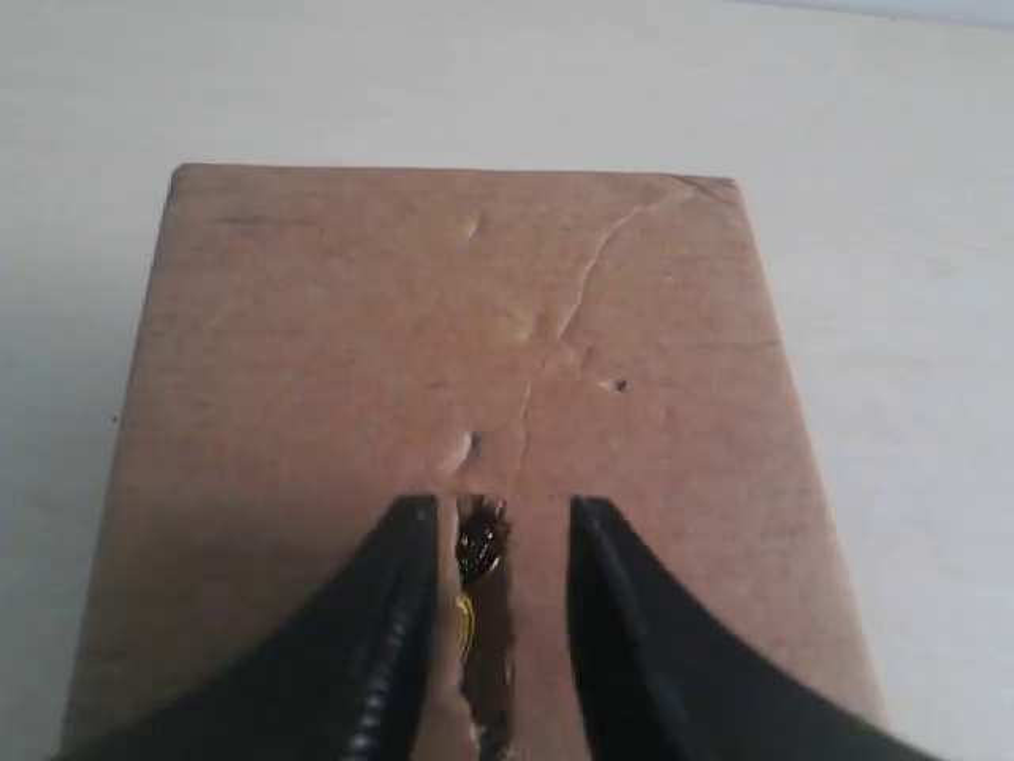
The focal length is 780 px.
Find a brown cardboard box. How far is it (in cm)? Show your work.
Position in the image: (350, 325)
Edges: (116, 458), (815, 470)
Size in the image = sqrt((815 - 116)^2 + (470 - 458)^2) = 699 px
Actual size: about 13.2 cm
Depth = focal length * actual size / size in the image = 780 * 13.2 / 699 = 14.7 cm
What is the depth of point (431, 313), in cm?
16.3
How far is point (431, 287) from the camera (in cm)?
16.7
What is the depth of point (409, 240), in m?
0.172
